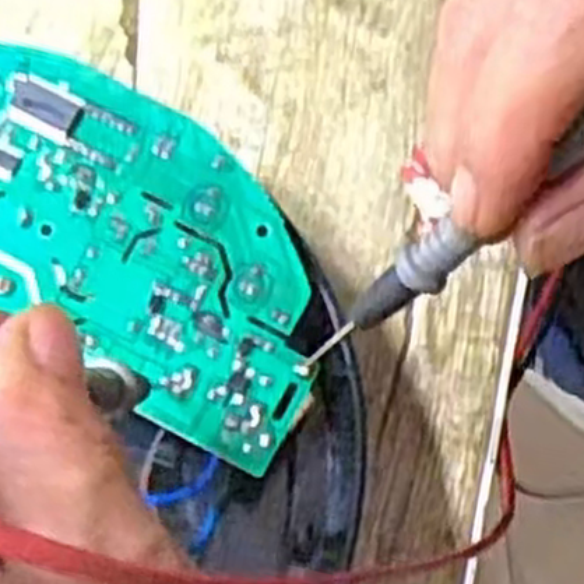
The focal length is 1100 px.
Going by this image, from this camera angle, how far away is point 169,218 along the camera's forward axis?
287mm

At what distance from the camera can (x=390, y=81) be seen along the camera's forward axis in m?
0.350

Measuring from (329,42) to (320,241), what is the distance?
0.227 feet

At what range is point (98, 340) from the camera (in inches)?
11.07

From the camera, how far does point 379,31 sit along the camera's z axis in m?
0.358

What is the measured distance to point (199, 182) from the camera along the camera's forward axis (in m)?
0.289

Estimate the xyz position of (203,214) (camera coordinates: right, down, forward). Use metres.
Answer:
(-0.023, -0.020, 0.287)

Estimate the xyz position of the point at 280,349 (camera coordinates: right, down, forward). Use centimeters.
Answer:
(-0.3, 1.5, 28.0)

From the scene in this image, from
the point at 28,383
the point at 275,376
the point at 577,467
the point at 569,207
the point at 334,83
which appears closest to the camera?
the point at 28,383

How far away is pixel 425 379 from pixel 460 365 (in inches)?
0.42

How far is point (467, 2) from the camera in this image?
228mm

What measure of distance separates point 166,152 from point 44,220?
37 mm

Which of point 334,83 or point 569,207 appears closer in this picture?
point 569,207

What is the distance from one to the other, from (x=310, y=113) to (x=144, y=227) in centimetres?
8.3

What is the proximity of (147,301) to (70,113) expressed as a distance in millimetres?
55

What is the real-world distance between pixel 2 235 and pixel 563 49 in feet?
0.502

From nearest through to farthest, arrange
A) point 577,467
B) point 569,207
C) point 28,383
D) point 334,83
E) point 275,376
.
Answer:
1. point 28,383
2. point 569,207
3. point 275,376
4. point 334,83
5. point 577,467

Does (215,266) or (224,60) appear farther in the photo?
(224,60)

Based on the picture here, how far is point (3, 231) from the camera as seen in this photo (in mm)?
288

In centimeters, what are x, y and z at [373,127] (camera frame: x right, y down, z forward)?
(2.5, -5.0, 34.3)

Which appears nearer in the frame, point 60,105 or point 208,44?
point 60,105

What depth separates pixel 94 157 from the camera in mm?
291

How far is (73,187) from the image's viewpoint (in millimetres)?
289
